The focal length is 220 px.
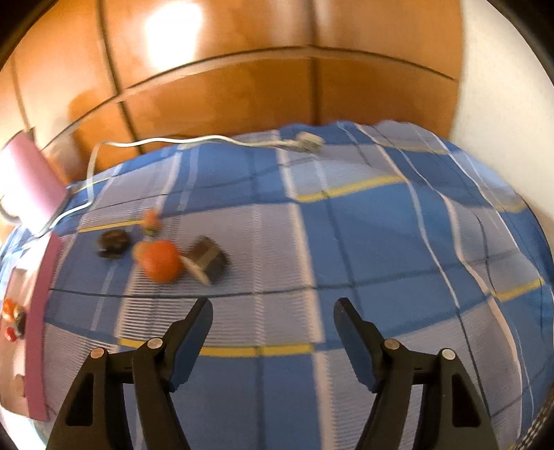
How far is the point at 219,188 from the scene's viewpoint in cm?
26.3

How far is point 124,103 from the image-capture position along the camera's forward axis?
311mm

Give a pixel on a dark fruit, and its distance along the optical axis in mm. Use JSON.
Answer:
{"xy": [113, 243], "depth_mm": 184}

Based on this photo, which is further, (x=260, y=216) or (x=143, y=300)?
(x=260, y=216)

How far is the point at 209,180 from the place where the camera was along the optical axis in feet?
0.91

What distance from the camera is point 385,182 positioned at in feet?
0.67

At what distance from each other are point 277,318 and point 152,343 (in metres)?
0.10

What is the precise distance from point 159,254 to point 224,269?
5.9 cm

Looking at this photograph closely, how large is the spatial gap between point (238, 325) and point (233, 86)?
387 millimetres

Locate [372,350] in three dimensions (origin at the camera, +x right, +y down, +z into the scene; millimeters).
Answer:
(36, 46, 64)

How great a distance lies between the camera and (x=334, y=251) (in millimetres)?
185

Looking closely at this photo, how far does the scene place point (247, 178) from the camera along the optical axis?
0.865 ft

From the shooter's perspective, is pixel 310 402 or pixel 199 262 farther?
pixel 199 262

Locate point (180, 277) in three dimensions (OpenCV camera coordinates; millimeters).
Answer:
(-88, 47, 177)

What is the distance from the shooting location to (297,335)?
135mm

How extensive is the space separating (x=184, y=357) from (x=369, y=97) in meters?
0.48

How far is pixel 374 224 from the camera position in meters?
0.20

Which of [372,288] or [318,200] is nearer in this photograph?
[372,288]
